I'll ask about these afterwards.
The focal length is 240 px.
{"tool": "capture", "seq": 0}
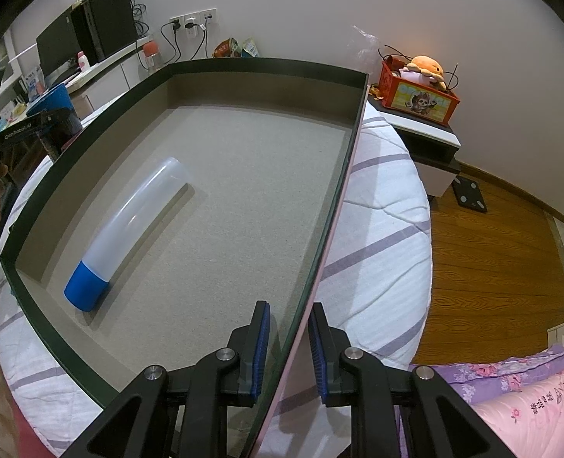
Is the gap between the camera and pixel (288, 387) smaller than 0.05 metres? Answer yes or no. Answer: No.
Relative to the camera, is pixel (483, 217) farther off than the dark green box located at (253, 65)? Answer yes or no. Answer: Yes.
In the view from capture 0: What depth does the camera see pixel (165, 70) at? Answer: Approx. 0.219 metres.
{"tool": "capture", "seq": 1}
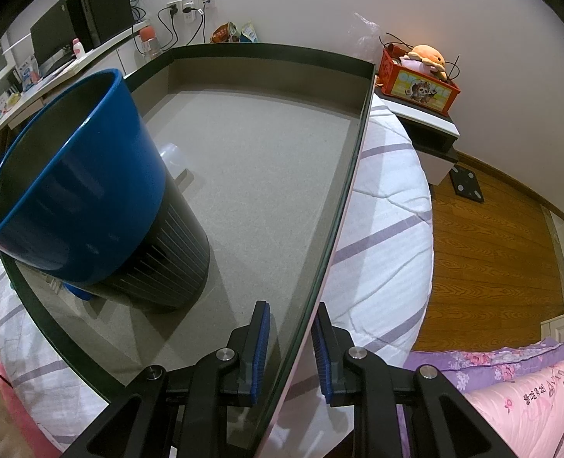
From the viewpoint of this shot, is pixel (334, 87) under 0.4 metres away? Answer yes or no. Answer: Yes.
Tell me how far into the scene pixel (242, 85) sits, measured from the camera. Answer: Approx. 0.229 metres.
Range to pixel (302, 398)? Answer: Approx. 0.105 metres.
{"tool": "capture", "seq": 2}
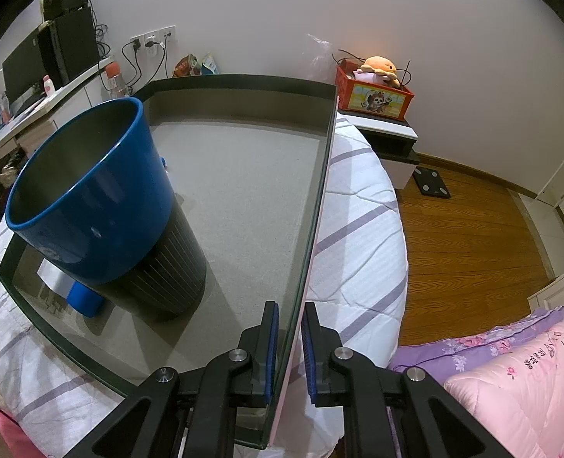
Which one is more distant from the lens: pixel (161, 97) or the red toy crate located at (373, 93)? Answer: The red toy crate located at (373, 93).
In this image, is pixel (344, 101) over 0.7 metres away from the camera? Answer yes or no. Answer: Yes.
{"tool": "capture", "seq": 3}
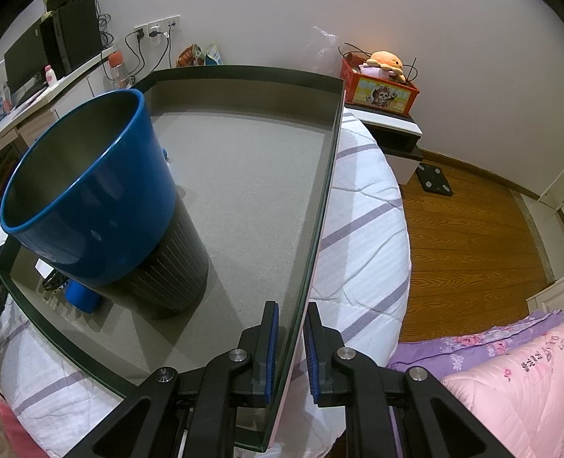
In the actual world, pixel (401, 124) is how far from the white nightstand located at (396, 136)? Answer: Approx. 0.063 metres.
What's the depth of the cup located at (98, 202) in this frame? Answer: Approx. 0.049 metres.
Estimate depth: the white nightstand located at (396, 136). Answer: Approx. 0.921 metres.
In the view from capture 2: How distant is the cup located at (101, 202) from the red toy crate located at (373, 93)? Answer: Approx. 1.102 metres.
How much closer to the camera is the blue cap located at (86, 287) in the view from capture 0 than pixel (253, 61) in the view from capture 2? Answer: 0.819 metres.
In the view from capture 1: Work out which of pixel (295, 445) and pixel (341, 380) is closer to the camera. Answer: Pixel (341, 380).
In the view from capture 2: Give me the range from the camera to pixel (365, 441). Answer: Approx. 0.037 metres.
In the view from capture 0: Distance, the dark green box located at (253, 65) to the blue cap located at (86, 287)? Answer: Approx. 0.246 metres.
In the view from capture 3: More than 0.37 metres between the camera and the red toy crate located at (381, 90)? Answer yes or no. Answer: Yes.
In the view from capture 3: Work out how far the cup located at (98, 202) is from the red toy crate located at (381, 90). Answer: Approx. 1.109 metres.
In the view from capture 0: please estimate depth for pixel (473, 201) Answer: Approx. 1.077 metres.
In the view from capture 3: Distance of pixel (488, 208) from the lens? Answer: Approx. 1.249 metres.
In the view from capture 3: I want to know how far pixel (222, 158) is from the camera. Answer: Approx. 0.210 metres.
